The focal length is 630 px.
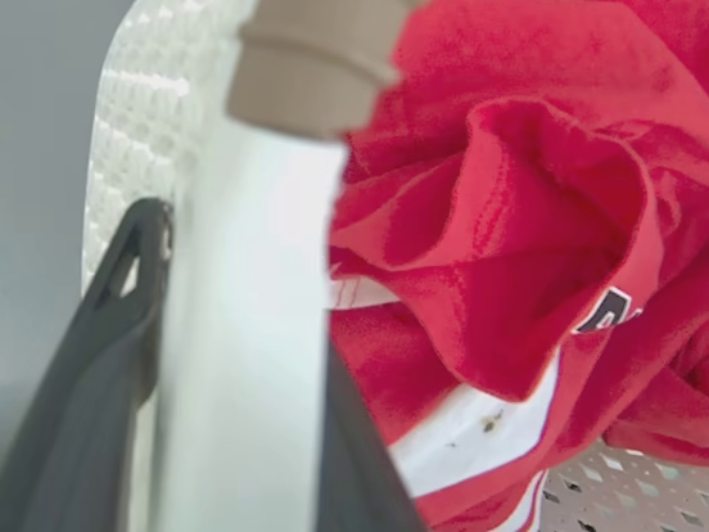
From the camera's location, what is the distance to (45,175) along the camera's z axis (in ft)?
1.12

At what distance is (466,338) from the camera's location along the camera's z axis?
173 millimetres

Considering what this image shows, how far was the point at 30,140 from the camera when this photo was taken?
13.05 inches

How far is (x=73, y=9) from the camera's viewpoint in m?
0.31

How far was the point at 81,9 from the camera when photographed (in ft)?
1.03
